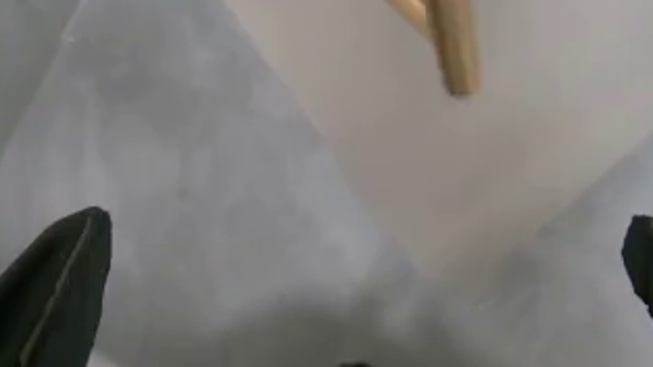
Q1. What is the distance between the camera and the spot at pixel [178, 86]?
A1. approx. 92.6 cm

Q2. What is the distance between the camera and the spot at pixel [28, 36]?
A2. approx. 93.6 cm

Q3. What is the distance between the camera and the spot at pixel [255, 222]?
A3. approx. 83.5 cm

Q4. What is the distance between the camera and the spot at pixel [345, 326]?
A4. approx. 76.6 cm

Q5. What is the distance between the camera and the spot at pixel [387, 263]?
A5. approx. 77.9 cm

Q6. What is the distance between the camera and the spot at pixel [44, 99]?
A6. approx. 97.0 cm

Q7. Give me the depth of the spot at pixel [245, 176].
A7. approx. 85.9 cm

